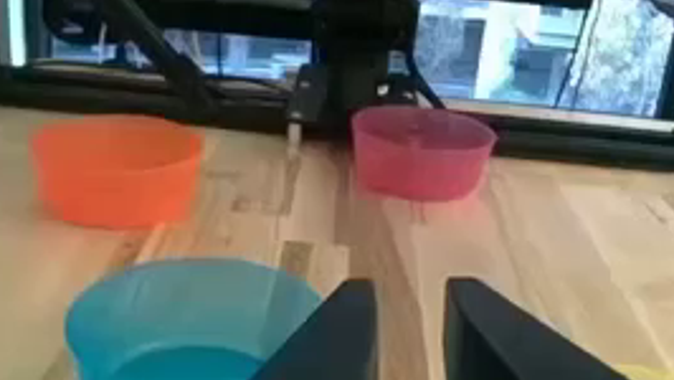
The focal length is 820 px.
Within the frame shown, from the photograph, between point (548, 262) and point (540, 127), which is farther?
point (540, 127)

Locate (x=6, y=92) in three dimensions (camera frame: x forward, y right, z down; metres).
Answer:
(0.778, -0.313, -0.093)

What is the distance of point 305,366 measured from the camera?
79mm

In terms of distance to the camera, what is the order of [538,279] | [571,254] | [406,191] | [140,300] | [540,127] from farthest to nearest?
[540,127] → [406,191] → [571,254] → [538,279] → [140,300]

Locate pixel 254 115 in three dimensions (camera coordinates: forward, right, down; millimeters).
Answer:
(781, -77, -71)

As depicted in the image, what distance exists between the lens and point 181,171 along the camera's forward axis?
0.565 metres

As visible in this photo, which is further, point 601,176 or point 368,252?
point 601,176

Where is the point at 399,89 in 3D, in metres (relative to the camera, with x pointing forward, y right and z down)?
(0.766, 0.058, -0.093)

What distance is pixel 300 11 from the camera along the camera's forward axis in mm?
1118

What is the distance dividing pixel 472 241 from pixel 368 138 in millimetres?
123

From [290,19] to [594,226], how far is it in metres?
0.608

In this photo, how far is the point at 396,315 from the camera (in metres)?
0.484

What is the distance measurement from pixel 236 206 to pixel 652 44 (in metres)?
3.135

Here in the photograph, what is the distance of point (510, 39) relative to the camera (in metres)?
3.487

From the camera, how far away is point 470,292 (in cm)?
9.9

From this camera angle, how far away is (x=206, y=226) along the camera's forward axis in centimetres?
57.2

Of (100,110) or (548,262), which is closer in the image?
(548,262)

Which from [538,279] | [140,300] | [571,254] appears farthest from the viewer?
[571,254]

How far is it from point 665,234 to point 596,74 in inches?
118.13

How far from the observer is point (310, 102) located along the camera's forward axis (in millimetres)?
774

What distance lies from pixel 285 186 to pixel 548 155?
27.6cm

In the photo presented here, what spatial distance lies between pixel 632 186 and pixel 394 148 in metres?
0.241

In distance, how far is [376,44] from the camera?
2.466 feet
